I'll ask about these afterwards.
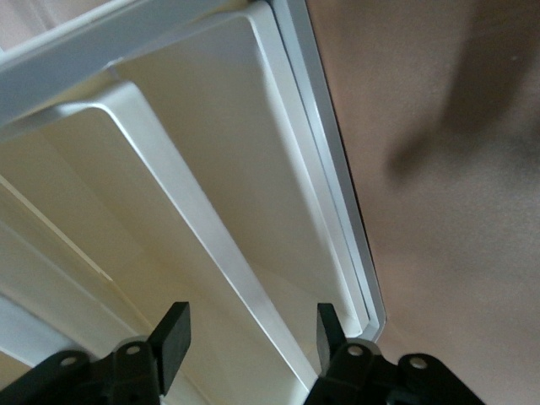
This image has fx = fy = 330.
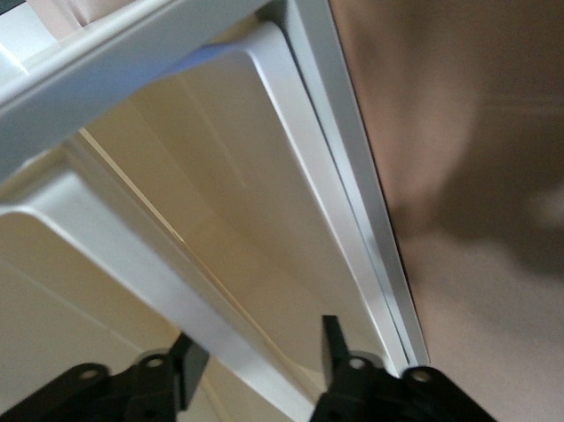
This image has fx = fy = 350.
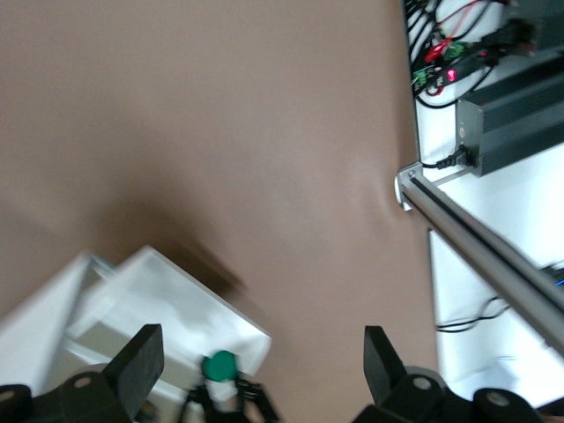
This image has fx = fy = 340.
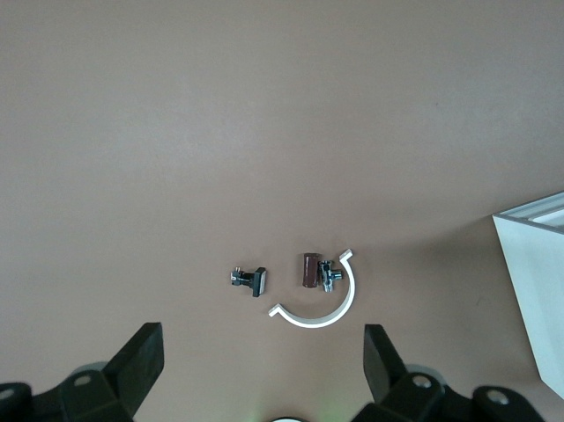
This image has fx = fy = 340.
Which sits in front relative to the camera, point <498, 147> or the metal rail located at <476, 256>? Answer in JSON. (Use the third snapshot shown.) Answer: {"result": "metal rail located at <476, 256>"}
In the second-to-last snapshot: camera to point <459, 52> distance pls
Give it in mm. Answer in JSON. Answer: {"result_mm": 448}
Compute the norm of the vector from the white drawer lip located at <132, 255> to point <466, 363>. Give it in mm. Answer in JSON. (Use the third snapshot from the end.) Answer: {"result_mm": 205}
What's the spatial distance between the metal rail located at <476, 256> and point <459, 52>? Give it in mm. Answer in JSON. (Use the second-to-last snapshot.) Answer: {"result_mm": 272}
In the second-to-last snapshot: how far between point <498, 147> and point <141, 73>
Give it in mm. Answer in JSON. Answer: {"result_mm": 496}
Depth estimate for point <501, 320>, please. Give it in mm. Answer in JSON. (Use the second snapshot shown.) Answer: {"result_mm": 144}
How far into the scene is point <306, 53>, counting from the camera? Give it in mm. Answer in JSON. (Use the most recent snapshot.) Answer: {"result_mm": 607}
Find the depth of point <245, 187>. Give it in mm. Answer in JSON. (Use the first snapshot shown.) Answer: {"result_mm": 260}
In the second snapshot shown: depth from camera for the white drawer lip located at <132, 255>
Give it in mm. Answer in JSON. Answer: {"result_mm": 93}
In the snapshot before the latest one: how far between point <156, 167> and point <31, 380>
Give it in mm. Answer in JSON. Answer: {"result_mm": 271}
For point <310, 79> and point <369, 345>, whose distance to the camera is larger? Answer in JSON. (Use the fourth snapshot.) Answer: {"result": "point <310, 79>"}
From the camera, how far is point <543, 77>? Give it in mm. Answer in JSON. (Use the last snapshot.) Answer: {"result_mm": 594}
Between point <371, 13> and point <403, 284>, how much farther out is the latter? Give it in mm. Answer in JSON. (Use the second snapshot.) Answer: {"result_mm": 100}
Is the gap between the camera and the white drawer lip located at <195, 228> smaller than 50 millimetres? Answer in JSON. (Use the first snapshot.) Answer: {"result": false}
